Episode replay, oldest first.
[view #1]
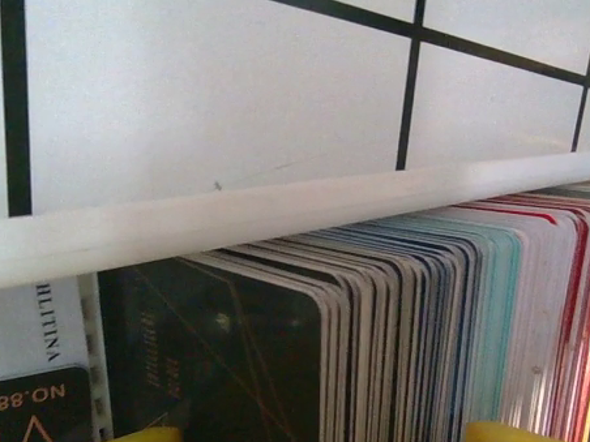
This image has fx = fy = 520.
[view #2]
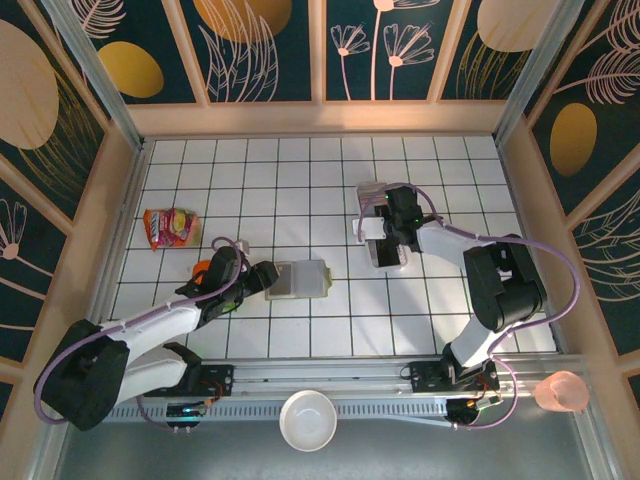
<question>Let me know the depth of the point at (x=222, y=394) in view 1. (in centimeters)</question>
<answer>8.2cm.</answer>
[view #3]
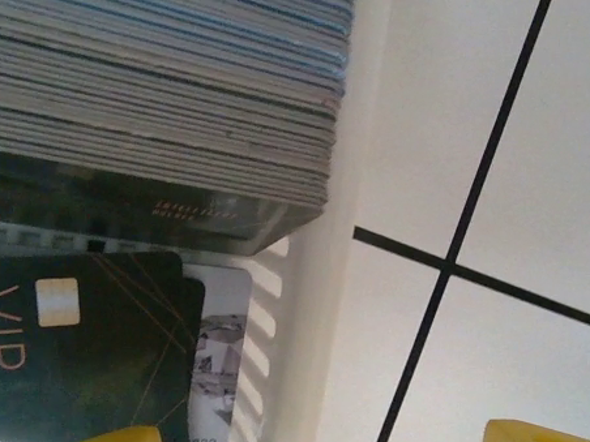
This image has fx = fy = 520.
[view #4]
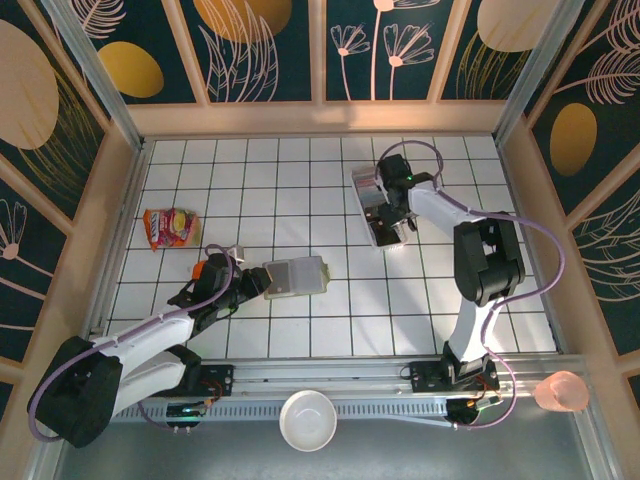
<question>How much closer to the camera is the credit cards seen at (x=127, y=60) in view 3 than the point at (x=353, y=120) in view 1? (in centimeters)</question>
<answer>6.3cm.</answer>
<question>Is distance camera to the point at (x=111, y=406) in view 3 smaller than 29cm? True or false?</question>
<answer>True.</answer>
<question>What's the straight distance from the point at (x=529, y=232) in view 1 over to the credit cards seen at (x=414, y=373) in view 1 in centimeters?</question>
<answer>3.9cm.</answer>
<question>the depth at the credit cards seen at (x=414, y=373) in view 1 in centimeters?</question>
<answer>8.2cm.</answer>
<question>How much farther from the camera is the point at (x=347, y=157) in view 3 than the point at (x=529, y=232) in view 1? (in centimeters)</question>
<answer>4.9cm.</answer>
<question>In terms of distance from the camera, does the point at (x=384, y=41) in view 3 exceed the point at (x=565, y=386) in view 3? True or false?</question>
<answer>False.</answer>
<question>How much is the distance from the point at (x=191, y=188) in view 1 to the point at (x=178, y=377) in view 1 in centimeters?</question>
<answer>4.4cm.</answer>
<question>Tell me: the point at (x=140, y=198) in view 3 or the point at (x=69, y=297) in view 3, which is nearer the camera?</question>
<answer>The point at (x=140, y=198) in view 3.</answer>
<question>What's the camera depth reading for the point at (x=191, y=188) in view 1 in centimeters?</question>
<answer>11.7cm.</answer>
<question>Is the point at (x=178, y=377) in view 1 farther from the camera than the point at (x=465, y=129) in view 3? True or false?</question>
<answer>False.</answer>
